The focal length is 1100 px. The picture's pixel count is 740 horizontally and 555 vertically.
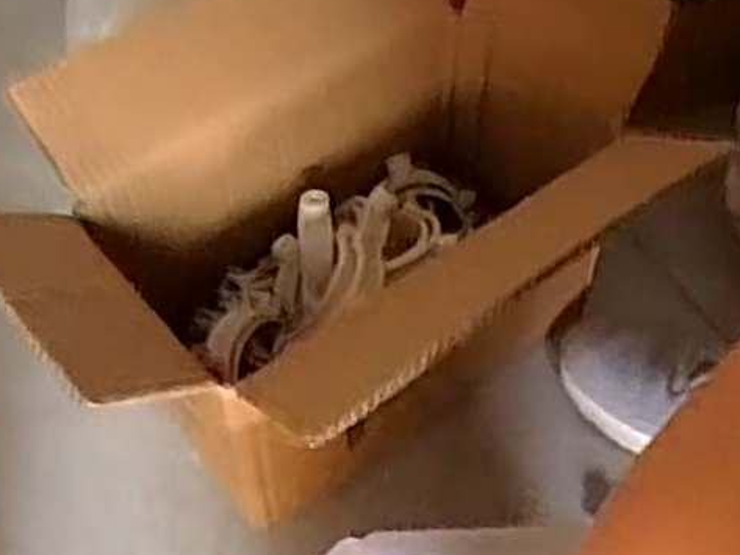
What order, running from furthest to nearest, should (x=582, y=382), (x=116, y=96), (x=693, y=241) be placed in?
(x=693, y=241)
(x=582, y=382)
(x=116, y=96)

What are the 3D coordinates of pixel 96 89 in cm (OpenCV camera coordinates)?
(-17.6, -12.1, 71.1)

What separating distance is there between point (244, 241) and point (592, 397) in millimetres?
275

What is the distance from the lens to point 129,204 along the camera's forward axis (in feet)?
2.447

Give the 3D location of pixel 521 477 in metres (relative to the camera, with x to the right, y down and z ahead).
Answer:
(0.110, 0.144, 0.799)

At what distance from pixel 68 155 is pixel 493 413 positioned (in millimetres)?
355

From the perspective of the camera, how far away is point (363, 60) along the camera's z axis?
789 mm

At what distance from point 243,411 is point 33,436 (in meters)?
0.247

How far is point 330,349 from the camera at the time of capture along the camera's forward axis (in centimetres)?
59.8

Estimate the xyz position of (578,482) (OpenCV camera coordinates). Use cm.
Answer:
(15.0, 14.7, 79.5)

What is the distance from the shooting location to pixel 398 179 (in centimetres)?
89.0

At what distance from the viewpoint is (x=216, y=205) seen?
0.773m

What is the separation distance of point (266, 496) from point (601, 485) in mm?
244

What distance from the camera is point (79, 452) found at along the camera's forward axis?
2.531ft

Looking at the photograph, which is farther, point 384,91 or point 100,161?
point 384,91

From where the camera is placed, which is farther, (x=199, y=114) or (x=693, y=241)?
(x=693, y=241)

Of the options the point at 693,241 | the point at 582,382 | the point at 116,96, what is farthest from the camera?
the point at 693,241

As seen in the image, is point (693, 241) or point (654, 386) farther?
point (693, 241)

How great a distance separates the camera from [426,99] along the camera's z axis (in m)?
0.812

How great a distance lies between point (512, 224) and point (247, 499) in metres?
0.249

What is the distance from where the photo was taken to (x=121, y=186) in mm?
739

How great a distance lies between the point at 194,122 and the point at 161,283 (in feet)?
0.420

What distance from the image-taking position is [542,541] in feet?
1.752
